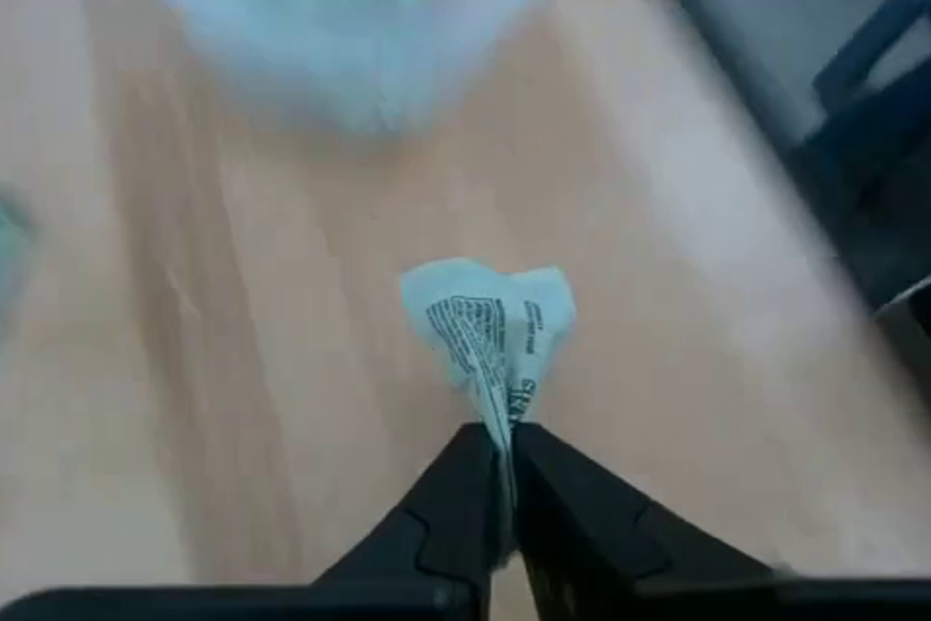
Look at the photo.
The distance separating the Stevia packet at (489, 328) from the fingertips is 2.0cm.
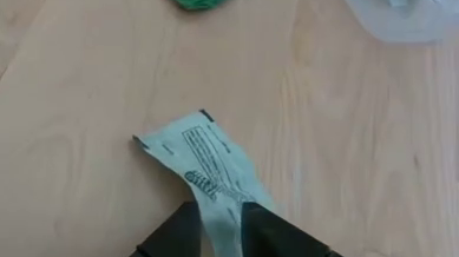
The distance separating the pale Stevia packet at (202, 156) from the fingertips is 2.1cm.
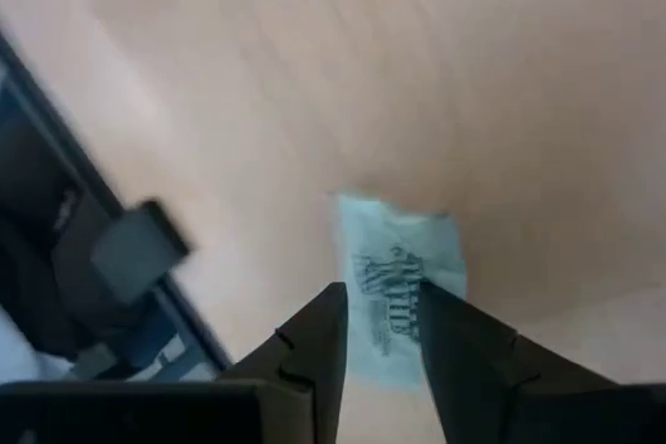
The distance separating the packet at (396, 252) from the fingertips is 1.3cm.
